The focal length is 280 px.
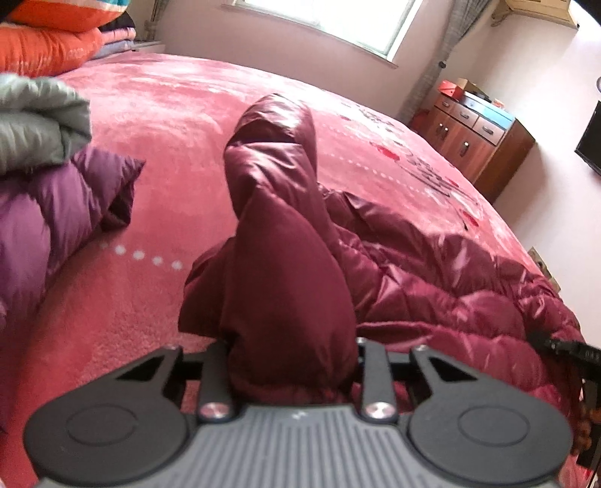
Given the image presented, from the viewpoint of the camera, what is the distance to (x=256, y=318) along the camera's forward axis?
0.293 feet

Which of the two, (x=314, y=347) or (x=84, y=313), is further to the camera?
(x=84, y=313)

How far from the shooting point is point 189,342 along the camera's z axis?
170mm

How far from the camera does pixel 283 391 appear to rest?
0.087 meters

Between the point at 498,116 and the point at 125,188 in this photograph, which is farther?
the point at 498,116

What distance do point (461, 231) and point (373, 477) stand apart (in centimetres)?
51.7

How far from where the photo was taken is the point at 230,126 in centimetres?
41.4

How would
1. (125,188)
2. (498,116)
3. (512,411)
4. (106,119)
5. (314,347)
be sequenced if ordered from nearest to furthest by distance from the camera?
(512,411) → (314,347) → (125,188) → (106,119) → (498,116)

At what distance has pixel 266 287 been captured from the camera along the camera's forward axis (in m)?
0.089

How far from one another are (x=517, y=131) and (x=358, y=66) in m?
1.285

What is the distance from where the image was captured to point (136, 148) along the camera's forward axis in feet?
0.960

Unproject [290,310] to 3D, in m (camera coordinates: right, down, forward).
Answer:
(-0.002, 0.014, 0.088)

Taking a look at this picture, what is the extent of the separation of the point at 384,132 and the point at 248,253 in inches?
35.90

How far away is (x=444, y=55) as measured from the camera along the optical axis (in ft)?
5.141

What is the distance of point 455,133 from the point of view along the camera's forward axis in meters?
1.569

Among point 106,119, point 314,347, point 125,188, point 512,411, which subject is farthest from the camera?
point 106,119

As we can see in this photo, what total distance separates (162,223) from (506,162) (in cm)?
185.5

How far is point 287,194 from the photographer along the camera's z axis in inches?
4.24

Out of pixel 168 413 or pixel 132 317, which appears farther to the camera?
pixel 132 317

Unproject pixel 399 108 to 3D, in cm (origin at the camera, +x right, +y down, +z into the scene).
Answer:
(86.6, -132.9, 200.7)

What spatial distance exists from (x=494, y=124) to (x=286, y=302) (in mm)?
1879

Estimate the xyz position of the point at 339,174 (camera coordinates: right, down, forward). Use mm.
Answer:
(65, -141, 419)

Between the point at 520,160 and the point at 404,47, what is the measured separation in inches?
49.64
